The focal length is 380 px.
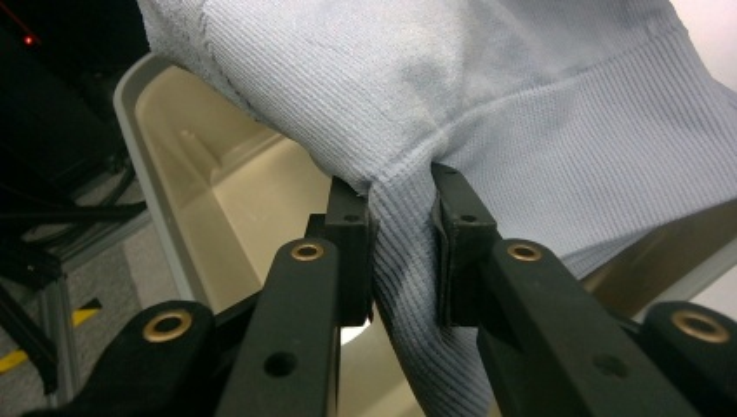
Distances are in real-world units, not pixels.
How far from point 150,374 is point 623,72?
7.16 inches

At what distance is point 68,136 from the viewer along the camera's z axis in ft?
3.862

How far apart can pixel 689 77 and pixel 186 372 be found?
18.7cm

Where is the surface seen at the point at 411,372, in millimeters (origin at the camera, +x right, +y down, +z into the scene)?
(10, 40, 91)

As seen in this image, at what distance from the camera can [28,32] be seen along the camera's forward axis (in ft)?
4.555

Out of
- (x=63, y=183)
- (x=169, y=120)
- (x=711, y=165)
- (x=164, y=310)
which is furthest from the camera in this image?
(x=63, y=183)

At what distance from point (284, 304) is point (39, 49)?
1.880 m

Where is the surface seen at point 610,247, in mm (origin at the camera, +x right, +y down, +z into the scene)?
(87, 14, 135)

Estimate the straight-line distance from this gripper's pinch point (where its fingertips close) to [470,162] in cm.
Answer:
3.6

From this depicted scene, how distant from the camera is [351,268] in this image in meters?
0.085

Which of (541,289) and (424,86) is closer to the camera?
(541,289)

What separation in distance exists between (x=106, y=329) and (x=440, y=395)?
1.195 meters

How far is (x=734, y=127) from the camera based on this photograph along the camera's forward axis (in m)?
0.133

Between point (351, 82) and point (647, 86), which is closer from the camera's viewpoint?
point (351, 82)

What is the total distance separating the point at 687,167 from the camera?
0.135 m

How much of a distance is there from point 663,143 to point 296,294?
150 mm

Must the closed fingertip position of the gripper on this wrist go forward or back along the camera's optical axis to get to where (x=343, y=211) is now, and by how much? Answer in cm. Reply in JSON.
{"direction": "back", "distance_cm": 2.3}

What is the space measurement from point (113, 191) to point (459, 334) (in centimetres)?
144.1

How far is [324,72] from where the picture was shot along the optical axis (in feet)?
0.318

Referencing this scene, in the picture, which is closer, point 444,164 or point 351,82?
point 351,82

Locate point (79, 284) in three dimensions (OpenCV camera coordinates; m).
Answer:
(-0.854, 0.223, 1.104)

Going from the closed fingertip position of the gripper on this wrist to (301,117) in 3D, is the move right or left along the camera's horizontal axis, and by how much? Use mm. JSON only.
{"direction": "left", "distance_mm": 27}

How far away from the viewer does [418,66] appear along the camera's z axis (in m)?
0.107

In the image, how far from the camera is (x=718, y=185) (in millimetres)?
130

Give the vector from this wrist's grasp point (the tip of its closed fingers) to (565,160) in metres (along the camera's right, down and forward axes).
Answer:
(0.066, -0.020, 0.032)

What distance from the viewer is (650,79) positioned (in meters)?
0.147

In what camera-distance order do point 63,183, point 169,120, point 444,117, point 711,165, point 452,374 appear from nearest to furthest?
point 452,374 → point 444,117 → point 711,165 → point 169,120 → point 63,183
